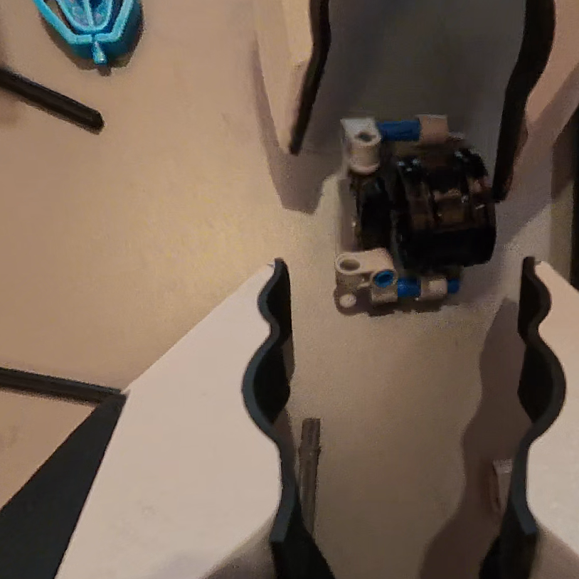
depth from camera for the spot at (x=57, y=149)
Report lengths in cm. Number only.
=> 16.5
I'd like the distance from the camera to the spot at (x=260, y=495). Report lengths in cm. Number only.
=> 7.5
Check whether the distance from the camera to the spot at (x=356, y=59) is below 7 cm.
=> No
